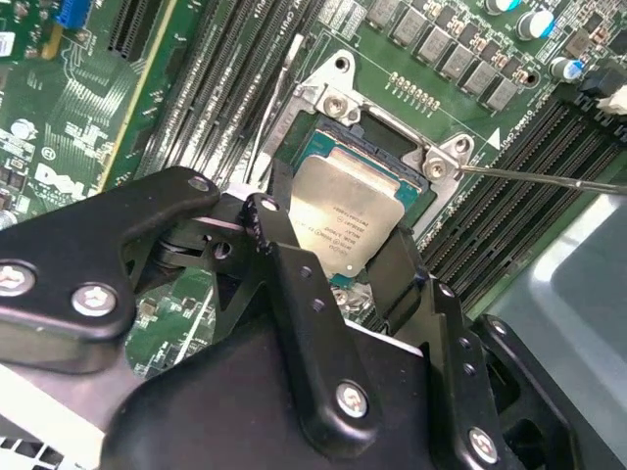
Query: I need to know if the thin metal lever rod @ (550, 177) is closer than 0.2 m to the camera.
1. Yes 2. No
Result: 1. Yes
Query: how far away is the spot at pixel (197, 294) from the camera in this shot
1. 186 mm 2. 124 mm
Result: 1. 186 mm
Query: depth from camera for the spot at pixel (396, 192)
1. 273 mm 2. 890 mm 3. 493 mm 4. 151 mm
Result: 4. 151 mm
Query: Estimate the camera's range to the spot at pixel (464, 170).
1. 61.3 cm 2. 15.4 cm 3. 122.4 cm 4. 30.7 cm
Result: 2. 15.4 cm
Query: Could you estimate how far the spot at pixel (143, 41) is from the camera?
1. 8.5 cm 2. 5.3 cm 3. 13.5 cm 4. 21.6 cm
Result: 3. 13.5 cm
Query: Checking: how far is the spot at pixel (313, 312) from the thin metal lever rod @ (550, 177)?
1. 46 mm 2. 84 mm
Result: 2. 84 mm
